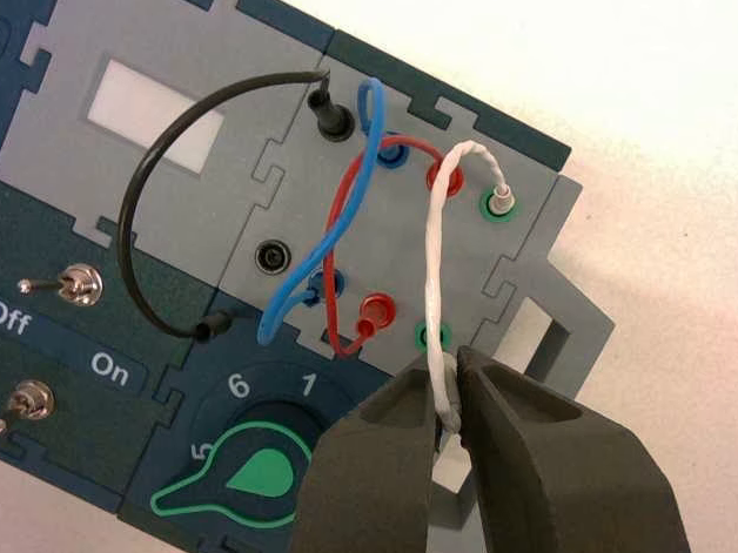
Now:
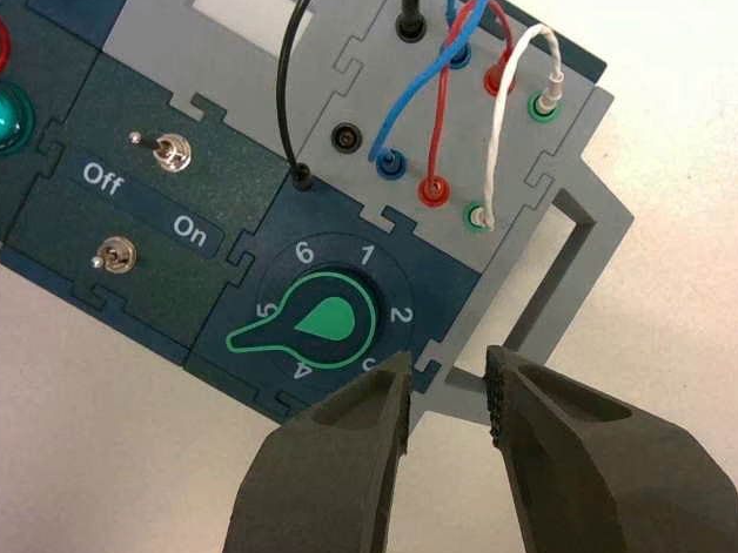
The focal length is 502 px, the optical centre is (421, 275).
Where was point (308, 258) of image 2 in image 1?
[243, 392]
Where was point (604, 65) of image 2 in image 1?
[568, 149]
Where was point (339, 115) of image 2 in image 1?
[263, 231]
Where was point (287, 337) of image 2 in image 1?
[218, 495]
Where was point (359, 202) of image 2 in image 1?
[294, 327]
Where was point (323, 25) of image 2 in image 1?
[236, 128]
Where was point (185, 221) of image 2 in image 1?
[103, 358]
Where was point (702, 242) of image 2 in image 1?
[705, 306]
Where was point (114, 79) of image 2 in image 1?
[9, 207]
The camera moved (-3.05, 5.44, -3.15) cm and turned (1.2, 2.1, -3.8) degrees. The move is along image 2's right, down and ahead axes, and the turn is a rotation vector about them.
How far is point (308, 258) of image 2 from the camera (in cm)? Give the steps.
Match in image 1: (243, 392)
Lens distortion: small
With the camera's turn undone = (243, 392) rotated by (-1.2, -2.1, 3.8) degrees = (213, 392)
Disparity in y = 392 - 258 = 134 px
Pixels from centre = 392 - 275 = 117 px
Depth = (focal length · move down - pixels from centre · move ahead) / disparity = (502 · 5.44 - 117 · (-3.15)) / 134 = (2730.88 - (-368.55)) / 134 = 3099.43 / 134 = 23.1 cm
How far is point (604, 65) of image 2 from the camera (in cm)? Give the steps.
Match in image 1: (568, 149)
Lens distortion: small
With the camera's turn undone = (568, 149) rotated by (-1.2, -2.1, 3.8) degrees = (555, 171)
Disparity in y = 171 - 65 = 106 px
Pixels from centre = 171 - 275 = -104 px
Depth = (focal length · move down - pixels from centre · move ahead) / disparity = (502 · 5.44 - (-104) · (-3.15)) / 106 = (2730.88 - 327.6) / 106 = 2403.28 / 106 = 22.7 cm
